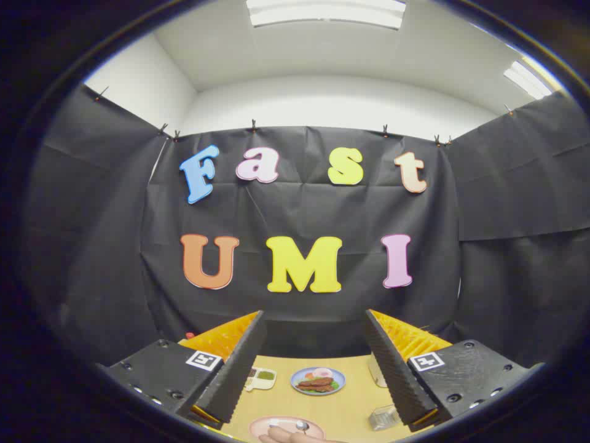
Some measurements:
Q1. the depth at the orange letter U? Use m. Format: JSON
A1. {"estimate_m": 0.833}

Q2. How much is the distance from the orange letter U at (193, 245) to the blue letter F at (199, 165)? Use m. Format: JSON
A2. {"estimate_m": 0.518}

